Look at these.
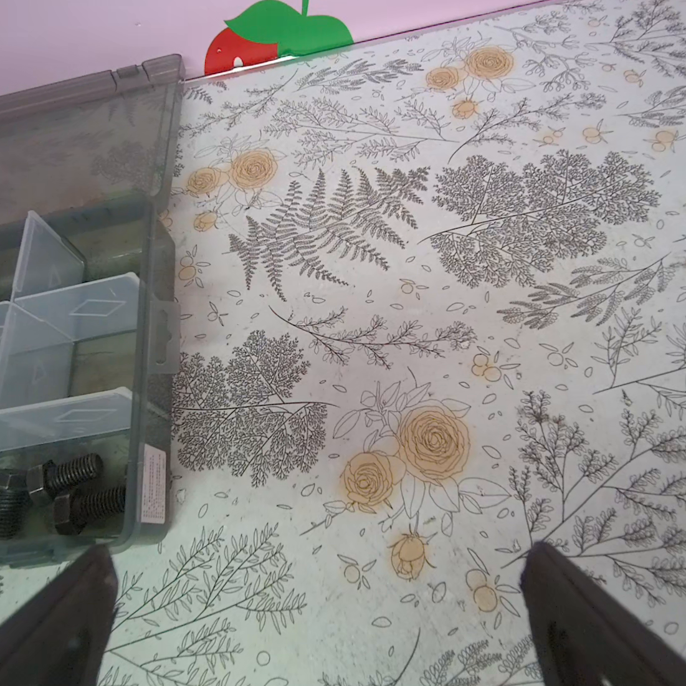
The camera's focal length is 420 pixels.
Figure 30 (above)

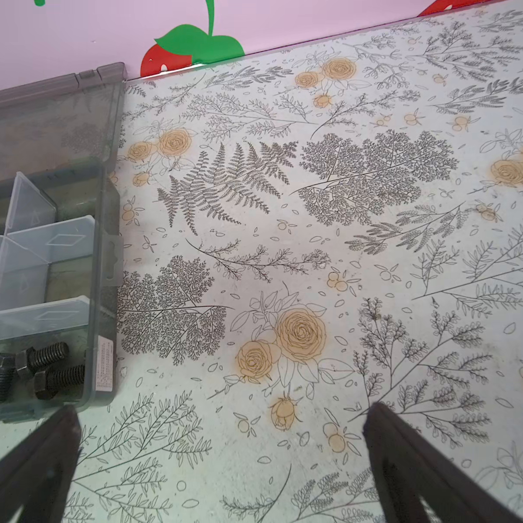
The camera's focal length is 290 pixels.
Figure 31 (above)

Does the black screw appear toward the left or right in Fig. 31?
left
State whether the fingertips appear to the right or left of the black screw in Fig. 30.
right
